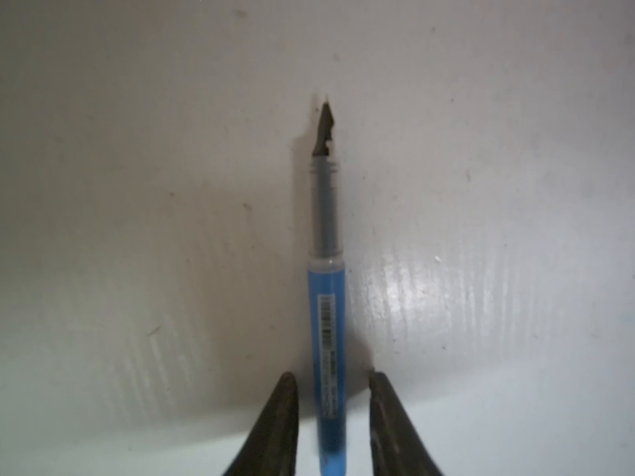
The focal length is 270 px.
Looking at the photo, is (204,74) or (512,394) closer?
(204,74)

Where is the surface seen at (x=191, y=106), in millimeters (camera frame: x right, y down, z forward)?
(-34, -34, 75)

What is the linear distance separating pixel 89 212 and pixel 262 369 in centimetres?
7.0

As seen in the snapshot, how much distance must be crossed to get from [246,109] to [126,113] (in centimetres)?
3.1

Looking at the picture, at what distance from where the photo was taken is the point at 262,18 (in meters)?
0.071

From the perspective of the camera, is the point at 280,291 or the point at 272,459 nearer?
the point at 272,459

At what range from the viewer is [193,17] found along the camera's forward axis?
7.0cm

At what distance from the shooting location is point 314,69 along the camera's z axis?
0.074m

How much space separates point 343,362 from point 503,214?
72 mm

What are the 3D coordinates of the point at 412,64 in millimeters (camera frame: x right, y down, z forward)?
(27, -46, 74)

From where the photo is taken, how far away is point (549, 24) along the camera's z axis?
0.072m

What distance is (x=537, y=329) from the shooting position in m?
0.096

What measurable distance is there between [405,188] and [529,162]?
41 mm

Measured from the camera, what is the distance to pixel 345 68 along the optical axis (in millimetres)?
74

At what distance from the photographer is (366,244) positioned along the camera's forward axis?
0.286 ft

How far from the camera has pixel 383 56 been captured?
7.3 cm

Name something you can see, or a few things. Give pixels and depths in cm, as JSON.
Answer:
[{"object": "blue pen", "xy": [325, 313], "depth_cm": 8.7}]
